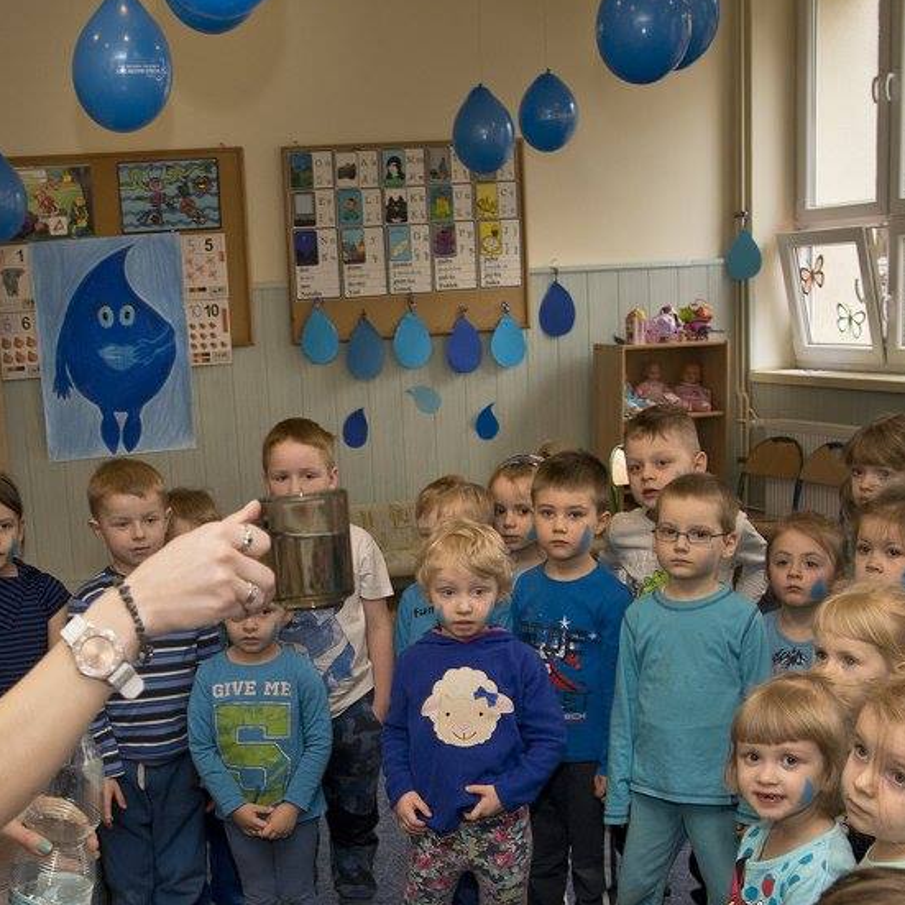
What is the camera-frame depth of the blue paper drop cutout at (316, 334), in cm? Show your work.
Edge pixels: (319, 304), (319, 365)
Actual span across the view ≈ 29.3 cm
Span in pixels = 365 - 304 = 61 px
Focal length ≈ 1410 px
Distance = focal length × actual span / span in pixels = 1410 × 29.3 / 61 = 677.3 cm
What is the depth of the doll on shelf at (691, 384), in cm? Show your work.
Edge pixels: (685, 364), (706, 412)
Actual span across the view ≈ 26.5 cm
Span in pixels = √((706 - 685)² + (412 - 364)²) = 52 px
Distance = focal length × actual span / span in pixels = 1410 × 26.5 / 52 = 718.6 cm
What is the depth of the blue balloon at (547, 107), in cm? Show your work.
Edge pixels: (546, 69), (546, 154)
Actual span across the view ≈ 34.1 cm
Span in pixels = 154 - 69 = 85 px
Distance = focal length × actual span / span in pixels = 1410 × 34.1 / 85 = 565.7 cm
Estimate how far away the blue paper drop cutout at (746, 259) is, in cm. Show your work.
Edge pixels: (743, 227), (743, 283)
Actual span across the view ≈ 26.9 cm
Span in pixels = 283 - 227 = 56 px
Distance = focal length × actual span / span in pixels = 1410 × 26.9 / 56 = 677.3 cm
